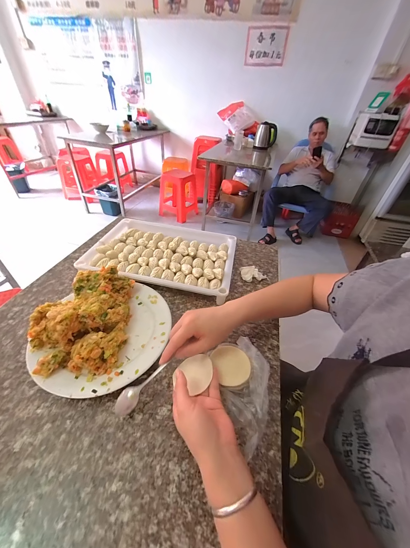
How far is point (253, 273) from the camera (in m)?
0.56
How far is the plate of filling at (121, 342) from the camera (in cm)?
39.0
